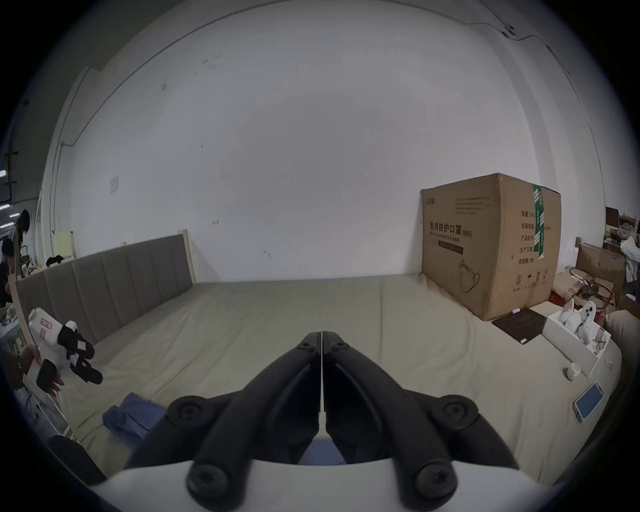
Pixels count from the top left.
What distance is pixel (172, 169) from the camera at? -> 101.6cm from the camera.
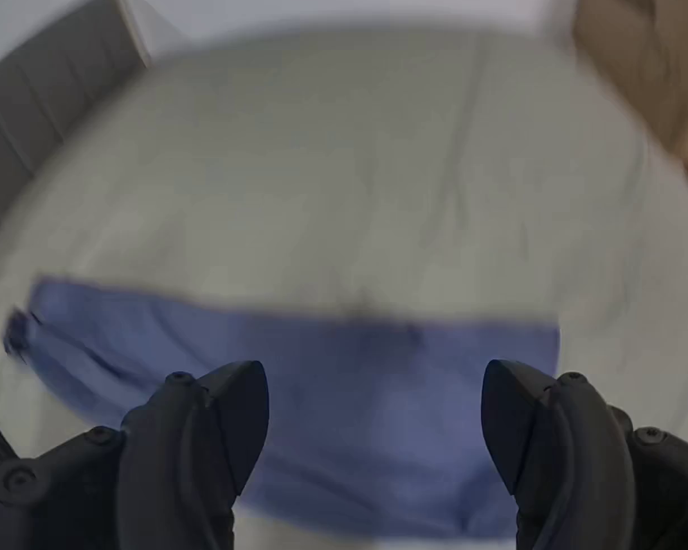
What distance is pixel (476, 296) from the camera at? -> 28.9cm from the camera.
